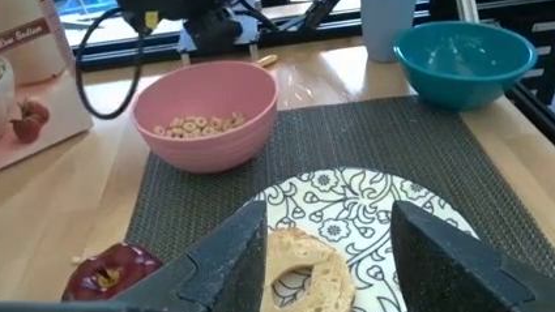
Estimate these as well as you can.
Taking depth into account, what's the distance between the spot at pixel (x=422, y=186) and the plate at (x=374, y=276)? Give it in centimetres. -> 11.9
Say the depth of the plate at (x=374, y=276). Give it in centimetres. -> 32.2
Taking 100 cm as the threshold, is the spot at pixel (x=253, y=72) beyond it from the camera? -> no
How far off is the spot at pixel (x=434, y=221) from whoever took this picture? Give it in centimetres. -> 9.2
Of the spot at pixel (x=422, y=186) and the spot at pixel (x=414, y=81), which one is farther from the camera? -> spot at pixel (x=414, y=81)
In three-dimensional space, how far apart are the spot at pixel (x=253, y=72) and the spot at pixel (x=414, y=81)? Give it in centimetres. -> 18.0
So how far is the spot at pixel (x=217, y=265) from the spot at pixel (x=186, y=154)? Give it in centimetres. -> 32.8
